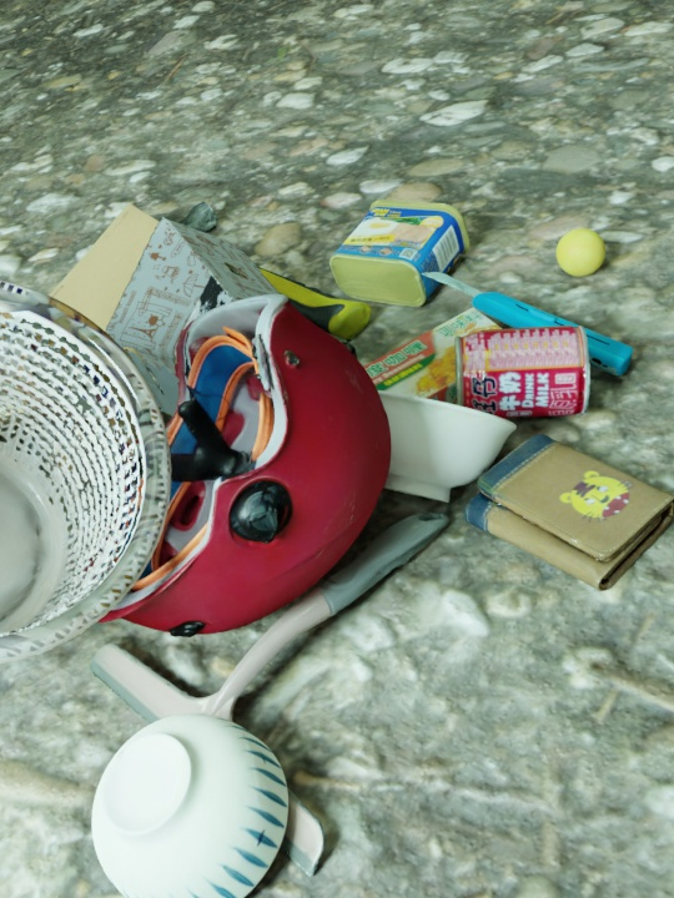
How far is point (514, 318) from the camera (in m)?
0.913
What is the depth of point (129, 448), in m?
0.962
